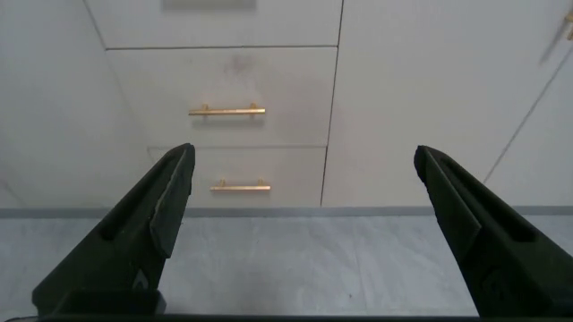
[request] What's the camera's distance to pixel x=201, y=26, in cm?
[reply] 53.2
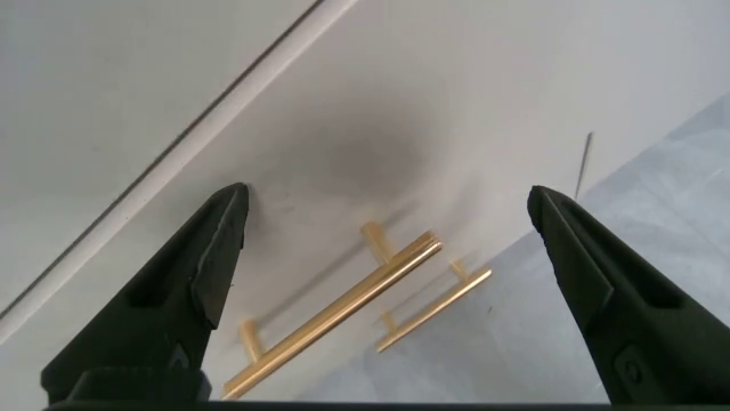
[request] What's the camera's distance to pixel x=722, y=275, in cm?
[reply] 44.5
